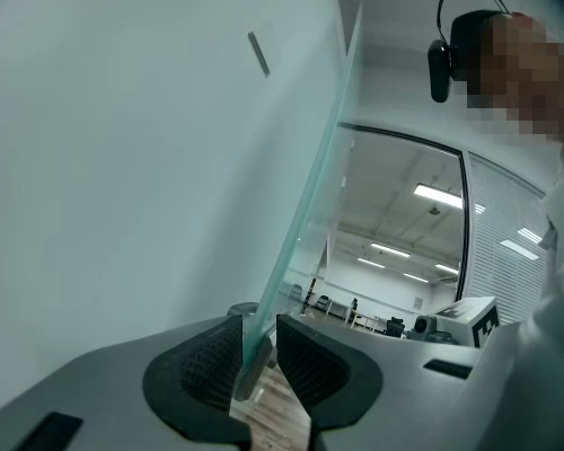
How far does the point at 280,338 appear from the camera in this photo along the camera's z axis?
0.302ft

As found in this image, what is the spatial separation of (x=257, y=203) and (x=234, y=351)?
0.271 meters

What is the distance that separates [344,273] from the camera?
18.537 feet

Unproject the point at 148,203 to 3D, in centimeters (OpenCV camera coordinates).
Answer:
(-13.3, -2.4, 14.0)

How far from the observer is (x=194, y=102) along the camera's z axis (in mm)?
154

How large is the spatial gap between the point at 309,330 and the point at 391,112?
1.658m

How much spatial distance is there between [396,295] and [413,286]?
2.388 feet

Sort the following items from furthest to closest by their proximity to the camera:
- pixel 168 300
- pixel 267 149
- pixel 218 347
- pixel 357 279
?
pixel 357 279
pixel 267 149
pixel 168 300
pixel 218 347

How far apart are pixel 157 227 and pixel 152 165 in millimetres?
66

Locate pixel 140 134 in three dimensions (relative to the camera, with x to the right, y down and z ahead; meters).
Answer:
(-0.126, -0.086, 0.115)

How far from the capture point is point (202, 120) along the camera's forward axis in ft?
0.563

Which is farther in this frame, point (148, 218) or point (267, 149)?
point (267, 149)

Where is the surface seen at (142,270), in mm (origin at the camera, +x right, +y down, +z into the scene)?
(-150, 48, 145)

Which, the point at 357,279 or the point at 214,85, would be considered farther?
the point at 357,279

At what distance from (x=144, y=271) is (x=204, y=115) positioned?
195 millimetres

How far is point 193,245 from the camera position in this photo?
0.207m

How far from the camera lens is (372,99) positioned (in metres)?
1.151

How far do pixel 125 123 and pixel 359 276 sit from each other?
21.091 ft

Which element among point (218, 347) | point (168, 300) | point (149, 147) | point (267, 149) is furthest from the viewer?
point (267, 149)

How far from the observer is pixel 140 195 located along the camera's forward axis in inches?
5.15

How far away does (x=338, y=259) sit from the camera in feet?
18.936

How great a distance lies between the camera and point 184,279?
0.665 ft

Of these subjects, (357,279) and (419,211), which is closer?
(419,211)
